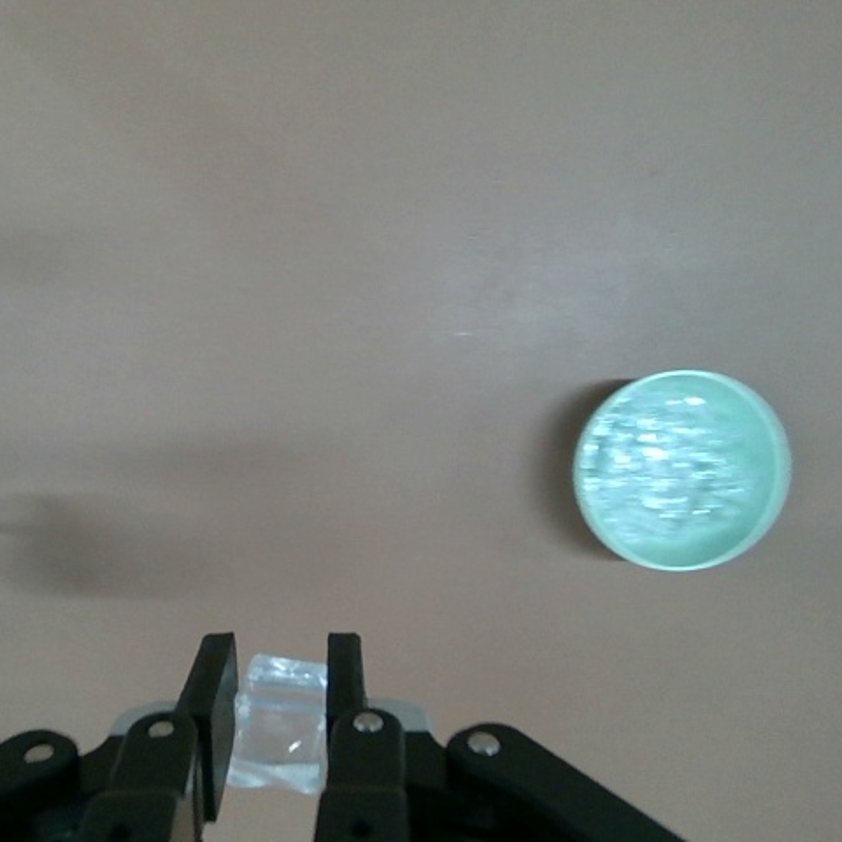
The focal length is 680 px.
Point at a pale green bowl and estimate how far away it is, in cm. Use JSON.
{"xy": [681, 456], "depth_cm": 47.6}
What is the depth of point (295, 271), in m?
0.502
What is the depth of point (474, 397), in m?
0.503
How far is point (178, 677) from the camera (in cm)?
53.5
